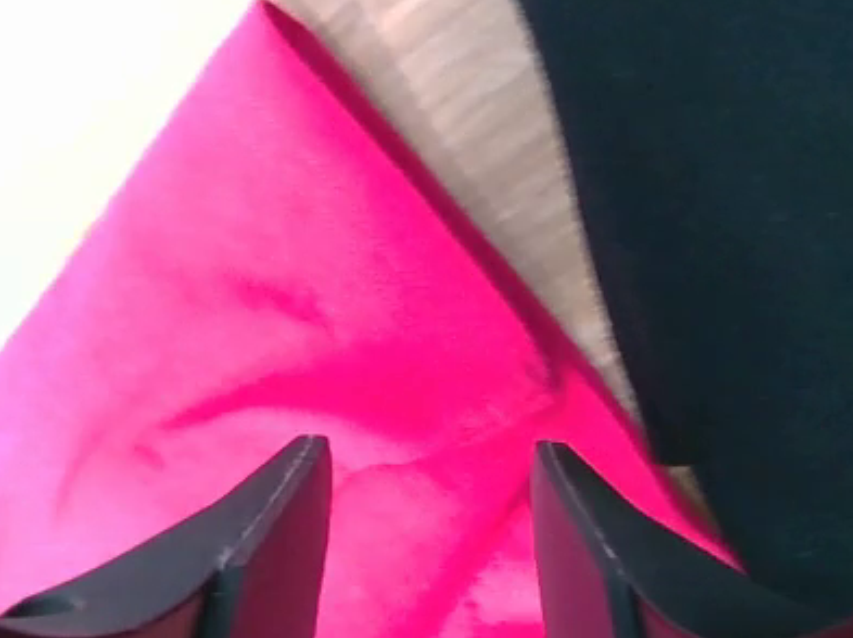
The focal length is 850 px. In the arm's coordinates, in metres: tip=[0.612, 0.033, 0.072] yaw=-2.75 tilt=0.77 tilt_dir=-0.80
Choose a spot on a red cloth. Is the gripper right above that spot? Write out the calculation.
Red cloth: at (281, 283)
Going straight down, the gripper lands at: (499, 407)
Error right in the image ≈ -0.053 m
Error up in the image ≈ 0.026 m
Image right, in the arm's axes = (cos(yaw), sin(yaw)) = (cos(-2.75), sin(-2.75)) = (-0.924, -0.382)
Image up, in the arm's axes = (-sin(yaw), cos(yaw)) = (0.382, -0.924)
Move = error right × image right + error up × image up = -0.053 × (-0.924, -0.382) + 0.026 × (0.382, -0.924) = (0.059, -0.004) m
New position = tip + move = (0.612, 0.033) + (0.059, -0.004) = (0.671, 0.029) m
Distance to move = √(0.059² + (-0.004)²) = 0.059 m
Lined up (within 0.02 m)? 0.059 ≥ 0.02, so no
